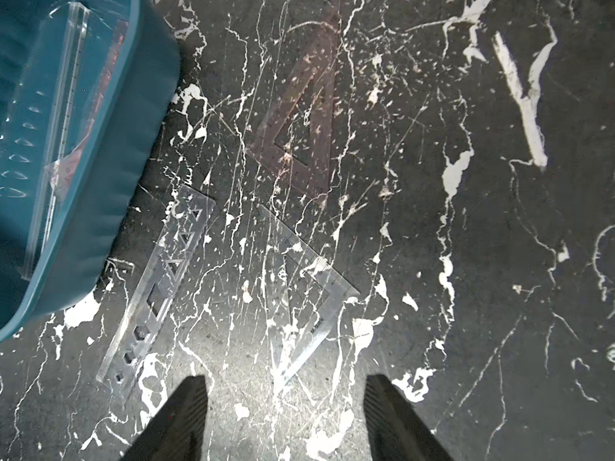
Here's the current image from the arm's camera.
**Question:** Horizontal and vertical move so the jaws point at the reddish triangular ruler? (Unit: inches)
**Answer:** 0.5 to the right; 3.0 up

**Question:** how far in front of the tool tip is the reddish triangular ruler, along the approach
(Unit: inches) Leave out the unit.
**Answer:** 6.7

